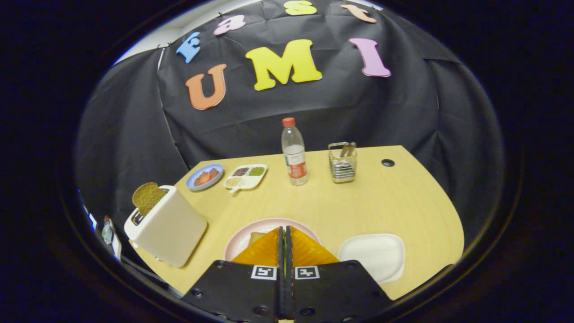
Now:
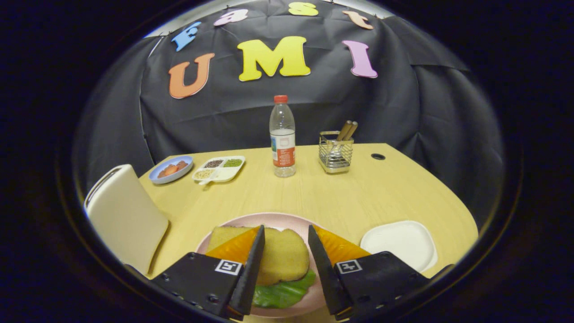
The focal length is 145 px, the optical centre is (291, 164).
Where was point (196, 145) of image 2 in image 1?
[225, 151]
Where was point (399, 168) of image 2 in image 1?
[405, 175]
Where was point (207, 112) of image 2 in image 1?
[231, 121]
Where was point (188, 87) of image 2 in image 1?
[208, 98]
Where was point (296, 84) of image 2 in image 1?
[310, 90]
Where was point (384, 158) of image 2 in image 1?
[393, 164]
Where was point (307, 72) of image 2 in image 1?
[319, 76]
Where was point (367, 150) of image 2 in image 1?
[379, 156]
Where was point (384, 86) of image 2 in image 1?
[399, 84]
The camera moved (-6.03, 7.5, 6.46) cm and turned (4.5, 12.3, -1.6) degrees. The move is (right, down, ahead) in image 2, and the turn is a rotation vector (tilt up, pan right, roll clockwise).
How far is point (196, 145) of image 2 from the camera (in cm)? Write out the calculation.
Match in image 1: (225, 151)
Lens distortion: too large to triangulate
Estimated depth ≈ 70.2 cm
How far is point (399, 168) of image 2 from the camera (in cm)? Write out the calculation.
Match in image 1: (405, 175)
Lens distortion: too large to triangulate
Estimated depth ≈ 38.8 cm
